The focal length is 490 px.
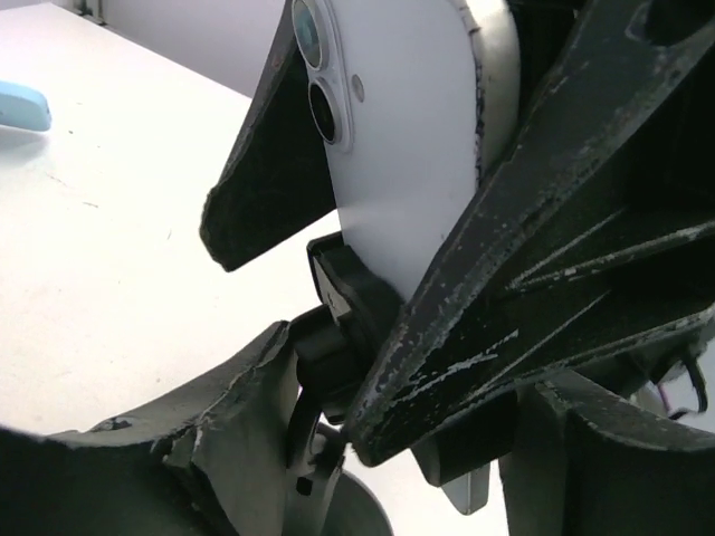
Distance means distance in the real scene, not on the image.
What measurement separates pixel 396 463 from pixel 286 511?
0.24 meters

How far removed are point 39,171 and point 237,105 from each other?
0.25 meters

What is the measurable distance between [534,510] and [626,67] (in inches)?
3.07

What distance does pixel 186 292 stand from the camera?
0.39 m

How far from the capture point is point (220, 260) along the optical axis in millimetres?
138

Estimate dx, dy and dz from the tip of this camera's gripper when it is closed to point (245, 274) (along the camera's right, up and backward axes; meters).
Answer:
(-0.108, 0.015, -0.278)

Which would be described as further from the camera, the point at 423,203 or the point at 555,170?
the point at 423,203

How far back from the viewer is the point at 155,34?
0.68 metres

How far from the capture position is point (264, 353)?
0.375 feet

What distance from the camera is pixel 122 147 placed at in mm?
496

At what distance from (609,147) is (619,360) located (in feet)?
1.34

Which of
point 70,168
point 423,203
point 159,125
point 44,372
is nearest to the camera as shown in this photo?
point 423,203

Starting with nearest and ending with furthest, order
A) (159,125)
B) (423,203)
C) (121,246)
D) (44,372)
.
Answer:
(423,203), (44,372), (121,246), (159,125)

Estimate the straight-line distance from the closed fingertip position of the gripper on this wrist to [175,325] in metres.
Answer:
0.26

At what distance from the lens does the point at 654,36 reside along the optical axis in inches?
2.26

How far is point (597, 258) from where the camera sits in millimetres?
77

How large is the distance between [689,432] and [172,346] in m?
0.34

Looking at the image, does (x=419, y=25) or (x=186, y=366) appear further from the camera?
(x=186, y=366)

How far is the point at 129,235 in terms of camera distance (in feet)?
1.37

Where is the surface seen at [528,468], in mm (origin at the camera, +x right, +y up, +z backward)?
(34, -40, -92)

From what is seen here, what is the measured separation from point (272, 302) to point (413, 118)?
343 mm

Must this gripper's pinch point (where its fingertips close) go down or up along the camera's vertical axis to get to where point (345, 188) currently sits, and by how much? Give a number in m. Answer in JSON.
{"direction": "up", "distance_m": 0.040}

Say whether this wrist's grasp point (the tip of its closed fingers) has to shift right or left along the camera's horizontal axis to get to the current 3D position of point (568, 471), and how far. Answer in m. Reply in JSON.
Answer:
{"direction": "right", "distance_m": 0.019}

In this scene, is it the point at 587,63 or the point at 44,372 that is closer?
the point at 587,63

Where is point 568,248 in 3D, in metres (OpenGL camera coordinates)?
(0.036, 0.003, -0.080)

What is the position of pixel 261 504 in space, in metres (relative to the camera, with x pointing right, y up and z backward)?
(-0.019, -0.048, -0.099)

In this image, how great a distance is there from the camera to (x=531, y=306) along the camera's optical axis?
83mm
